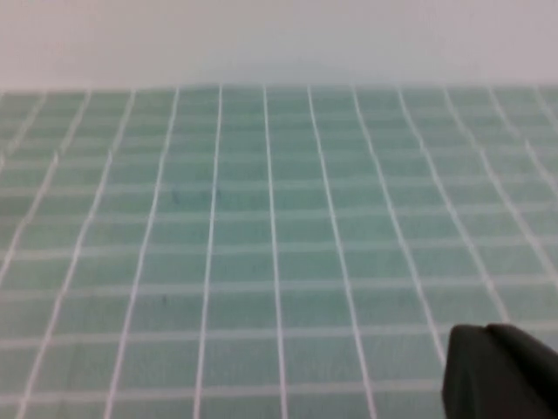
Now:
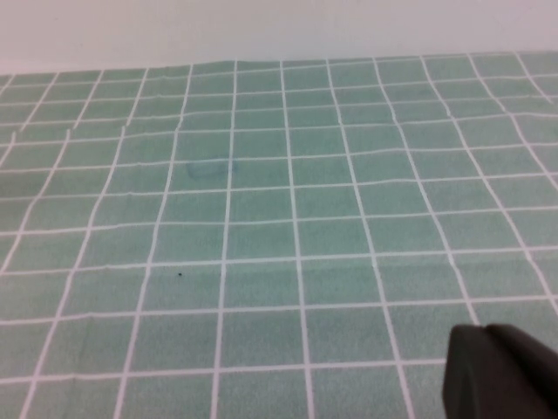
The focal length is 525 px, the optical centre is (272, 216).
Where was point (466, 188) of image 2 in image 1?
[435, 220]
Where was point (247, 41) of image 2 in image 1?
[232, 69]
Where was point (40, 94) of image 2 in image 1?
[26, 114]
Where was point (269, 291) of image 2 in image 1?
[249, 316]
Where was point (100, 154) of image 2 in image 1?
[88, 177]
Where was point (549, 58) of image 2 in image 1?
[517, 94]
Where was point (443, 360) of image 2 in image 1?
[408, 385]
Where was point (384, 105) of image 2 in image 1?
[362, 135]
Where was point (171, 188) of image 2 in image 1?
[156, 214]
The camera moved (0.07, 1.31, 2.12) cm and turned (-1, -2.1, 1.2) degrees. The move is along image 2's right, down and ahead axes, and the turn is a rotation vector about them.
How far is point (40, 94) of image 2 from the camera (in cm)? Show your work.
Same point in image 1: (26, 114)
Lens distortion: small
With the camera's turn undone = (26, 114) rotated by (1, 2.1, -1.2) degrees = (46, 111)
Disparity in y = 111 − 94 = 17 px
Pixels from centre = 111 − 216 = -105 px
Depth = (focal length × move down − pixels from centre × move ahead) ÷ disparity = (525 × 1.31 − (-105) × 2.12) ÷ 17 = (687.75 − (-222.6)) ÷ 17 = 910.35 ÷ 17 = 53.6 cm
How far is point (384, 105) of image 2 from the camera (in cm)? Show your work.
Same point in image 1: (362, 135)
Lens distortion: small
With the camera's turn undone = (362, 135) rotated by (1, 2.1, -1.2) degrees = (380, 123)
Disparity in y = 123 − 105 = 18 px
Pixels from centre = 123 − 216 = -93 px
Depth = (focal length × move down − pixels from centre × move ahead) ÷ disparity = (525 × 1.31 − (-93) × 2.12) ÷ 18 = (687.75 − (-197.16)) ÷ 18 = 884.91 ÷ 18 = 49.2 cm
